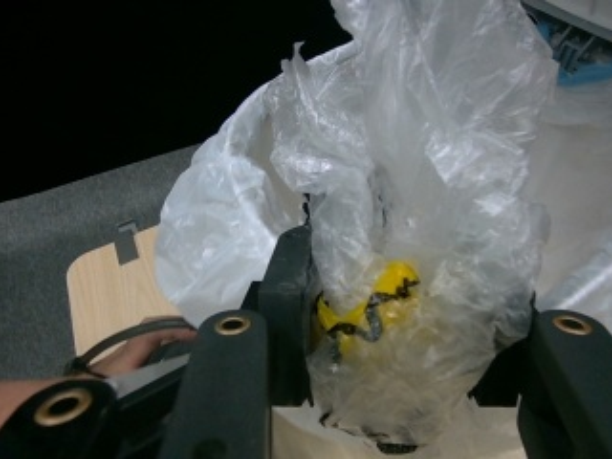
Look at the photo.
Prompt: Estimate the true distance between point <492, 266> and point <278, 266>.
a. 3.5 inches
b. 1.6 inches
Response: b.

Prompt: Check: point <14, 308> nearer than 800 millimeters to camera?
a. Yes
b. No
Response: b.

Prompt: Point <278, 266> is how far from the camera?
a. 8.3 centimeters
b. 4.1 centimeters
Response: a.

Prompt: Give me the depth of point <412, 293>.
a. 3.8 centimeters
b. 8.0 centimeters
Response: b.

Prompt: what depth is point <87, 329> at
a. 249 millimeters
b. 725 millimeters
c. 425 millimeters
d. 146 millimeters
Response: c.

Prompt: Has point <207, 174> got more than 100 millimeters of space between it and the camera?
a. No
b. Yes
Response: b.

